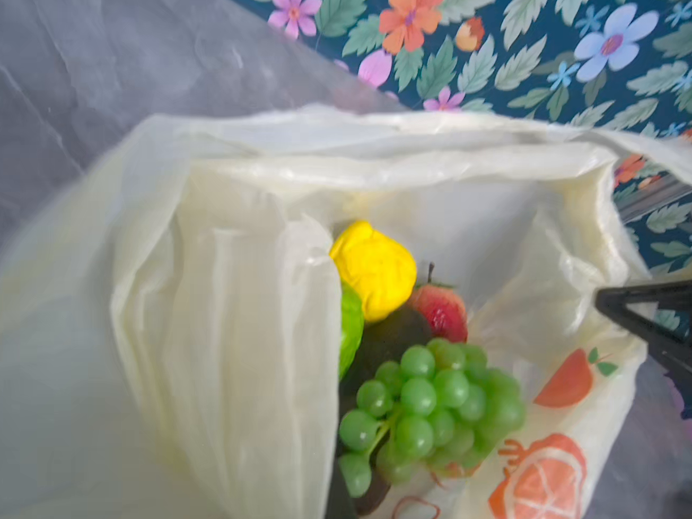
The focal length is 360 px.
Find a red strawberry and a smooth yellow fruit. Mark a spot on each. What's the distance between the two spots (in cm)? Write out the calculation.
Red strawberry: at (436, 302), depth ≈ 25.9 cm
Smooth yellow fruit: at (376, 265), depth ≈ 23.4 cm
Difference in the image plane ≈ 5.4 cm
Depth difference = 25.9 − 23.4 = 2.5 cm
Straight-line distance = √(difference in the image plane² + depth difference²) = √(5.4² + 2.5²) = 6.0 cm
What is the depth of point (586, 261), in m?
0.236
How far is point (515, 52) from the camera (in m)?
0.455
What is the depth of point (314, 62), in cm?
40.6
